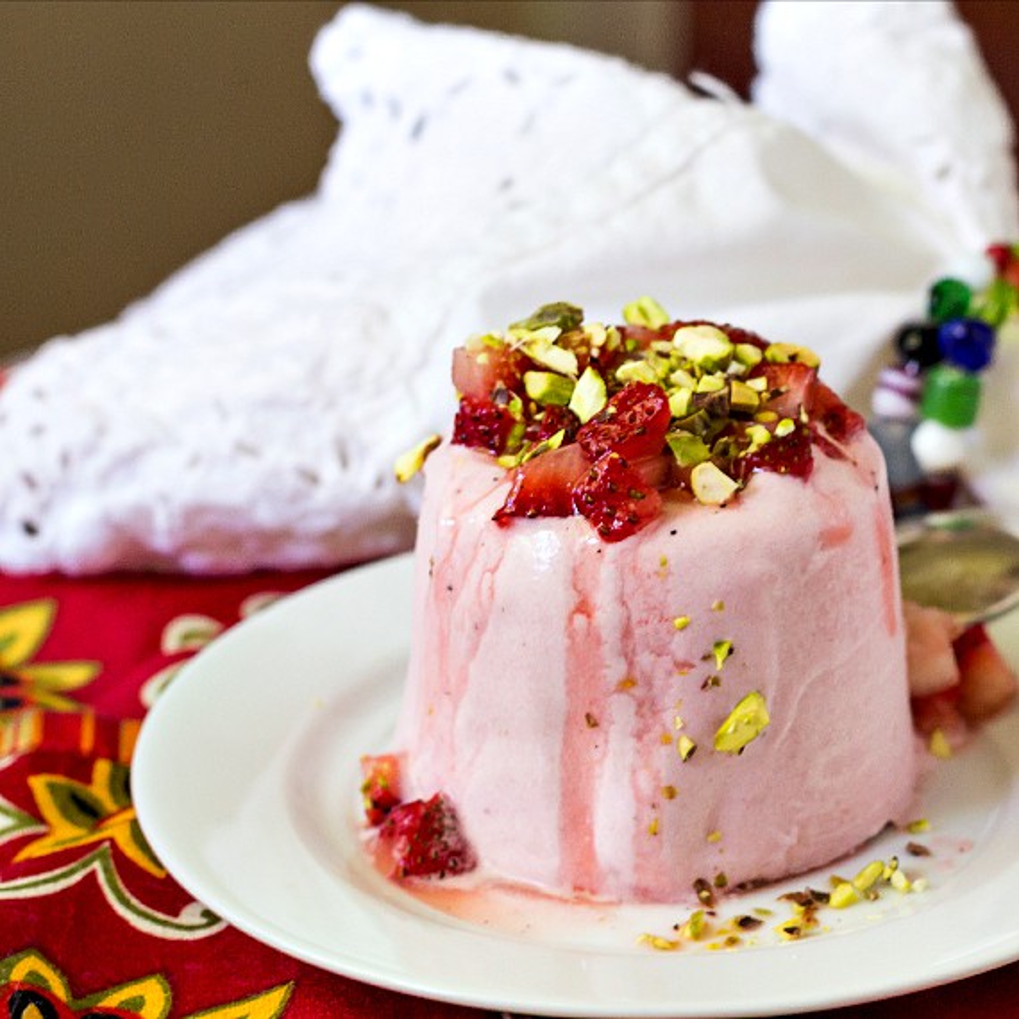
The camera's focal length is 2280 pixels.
please estimate depth for the green bead at x=950, y=395
[1] 7.2 inches
[2] 25.8 inches
[3] 48.9 inches
[4] 13.7 inches
4
distance from the green bead at x=950, y=395 to the beaded bracelet at x=943, y=379?
0.1 inches
please estimate depth for the green pistachio piece at x=553, y=317
[1] 22.8 inches
[2] 47.7 inches
[3] 10.9 inches
[4] 5.2 inches
3
What's the z-distance of the pink kulfi dessert at x=651, y=617 from the camera?
[1] 5.1 inches
[2] 9.8 inches
[3] 19.1 inches
[4] 37.1 inches
2
What is the depth value of the beaded bracelet?
[1] 13.7 inches
[2] 49.9 inches
[3] 26.1 inches
1
